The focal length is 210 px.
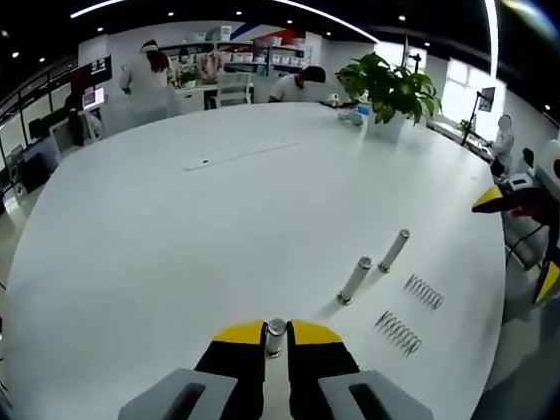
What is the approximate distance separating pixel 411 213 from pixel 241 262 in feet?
0.967

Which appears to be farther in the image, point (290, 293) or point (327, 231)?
point (327, 231)

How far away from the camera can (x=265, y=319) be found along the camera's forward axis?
0.170 m

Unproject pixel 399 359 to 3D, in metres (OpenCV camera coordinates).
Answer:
(0.110, 0.134, 0.134)

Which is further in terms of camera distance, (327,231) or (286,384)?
(327,231)

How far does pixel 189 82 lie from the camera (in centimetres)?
267.9

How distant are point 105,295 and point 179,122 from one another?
29.38 inches

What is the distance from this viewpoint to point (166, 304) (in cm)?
16.9

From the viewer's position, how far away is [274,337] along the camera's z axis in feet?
0.370

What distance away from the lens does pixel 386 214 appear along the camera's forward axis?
0.310m

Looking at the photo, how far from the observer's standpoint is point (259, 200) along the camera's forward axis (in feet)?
1.031

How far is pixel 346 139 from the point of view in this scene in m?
0.622

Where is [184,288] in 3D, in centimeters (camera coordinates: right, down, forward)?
(-9.6, 7.7, 18.6)

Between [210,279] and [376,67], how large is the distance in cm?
76.9

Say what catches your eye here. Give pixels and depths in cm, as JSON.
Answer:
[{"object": "potted plant", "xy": [392, 90], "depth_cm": 55.9}]

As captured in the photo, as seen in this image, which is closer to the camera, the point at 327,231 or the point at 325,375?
the point at 325,375

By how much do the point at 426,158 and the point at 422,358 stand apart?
0.703 meters

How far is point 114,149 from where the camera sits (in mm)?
513
